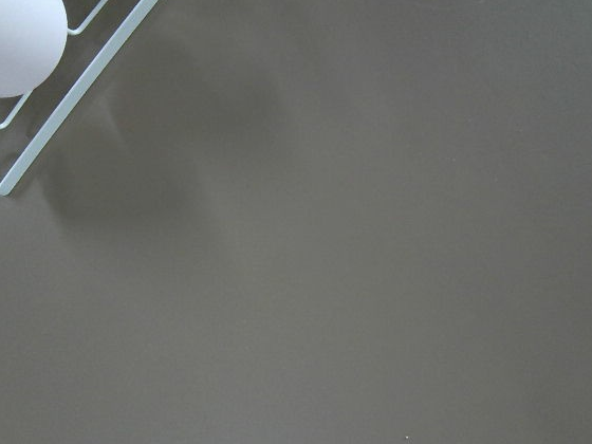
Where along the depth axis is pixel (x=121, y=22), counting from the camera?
Approx. 36 centimetres

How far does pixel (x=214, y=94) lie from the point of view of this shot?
Approx. 35 centimetres

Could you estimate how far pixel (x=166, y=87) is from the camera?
Approx. 36 centimetres

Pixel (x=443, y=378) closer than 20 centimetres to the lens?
No

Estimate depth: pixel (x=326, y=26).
Approx. 35 centimetres

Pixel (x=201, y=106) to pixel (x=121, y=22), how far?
Approx. 8 centimetres

